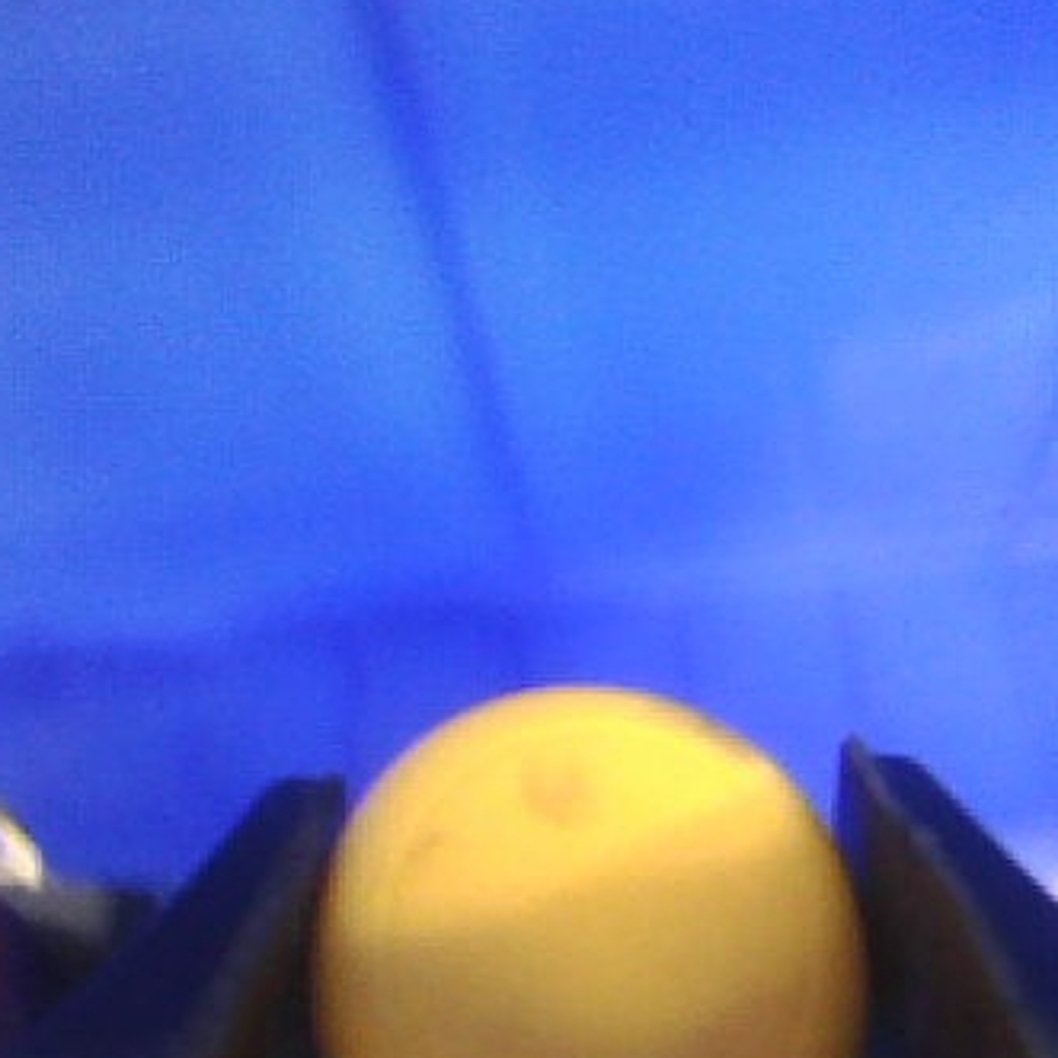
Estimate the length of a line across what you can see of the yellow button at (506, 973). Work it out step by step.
Physical size ~ 3.4 cm
Edges: (314, 973), (861, 973)
Size in the image = 861 - 314 = 547 px
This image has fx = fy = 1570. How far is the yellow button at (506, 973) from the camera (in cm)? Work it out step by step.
Distance = focal length * physical size / size in the image = 1570 * 3.4 / 547 = 9.8 cm
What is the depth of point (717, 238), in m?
0.150
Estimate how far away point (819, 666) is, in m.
0.206
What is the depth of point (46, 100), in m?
0.123
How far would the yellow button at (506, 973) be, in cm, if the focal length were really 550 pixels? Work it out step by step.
Distance = focal length * physical size / size in the image = 550 * 3.4 / 547 = 3.4 cm
